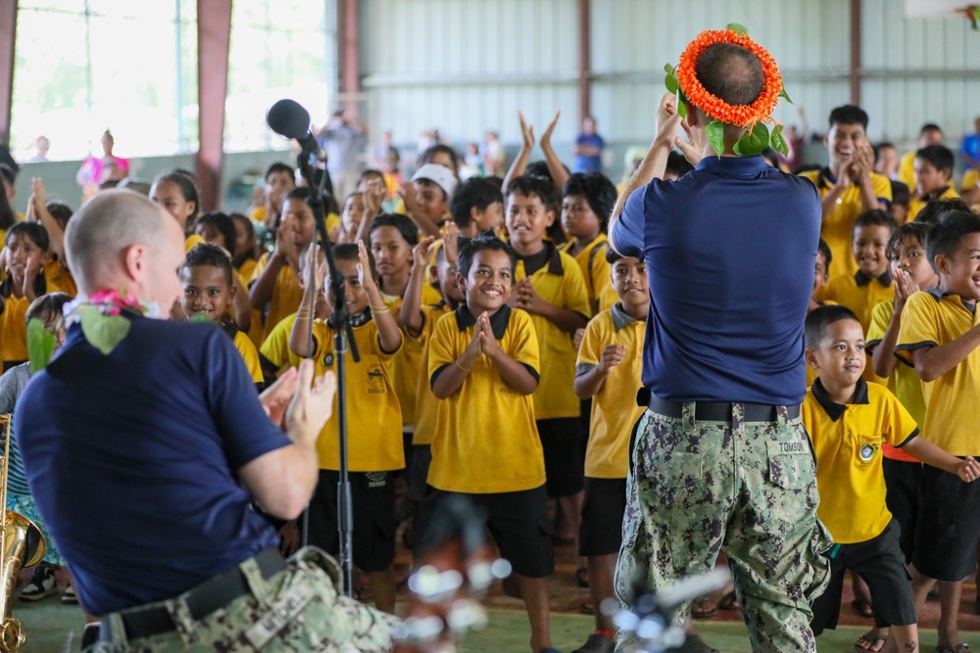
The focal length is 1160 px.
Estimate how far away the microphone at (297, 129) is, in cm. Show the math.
Edge pixels: (266, 116), (327, 158)
Actual size across the view ≈ 17.2 cm
Apparent size = √((327 − 266)² + (158 − 116)²) = 74 px
Depth = focal length × actual size / apparent size = 1160 × 17.2 / 74 = 269.6 cm
